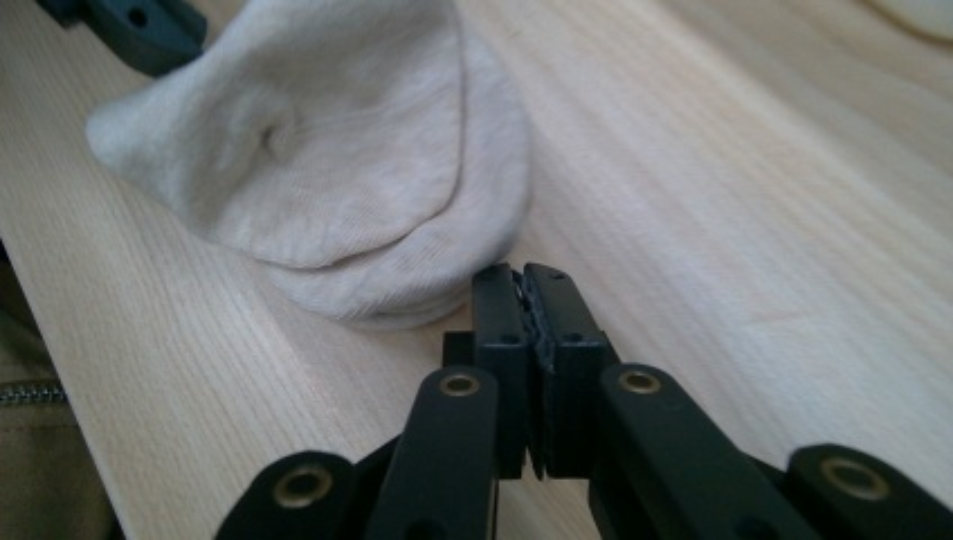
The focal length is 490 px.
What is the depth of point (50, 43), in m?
0.167
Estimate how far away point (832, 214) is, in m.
0.123
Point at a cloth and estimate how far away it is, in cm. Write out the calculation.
Pixel: (327, 145)
Edges: (219, 39), (502, 255)
Span in the image = √((502 − 219)² + (255 − 39)²) = 356 px
Real span ≈ 7.1 cm
Depth = focal length × real span / span in the image = 490 × 7.1 / 356 = 9.8 cm
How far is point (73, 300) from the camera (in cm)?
13.5
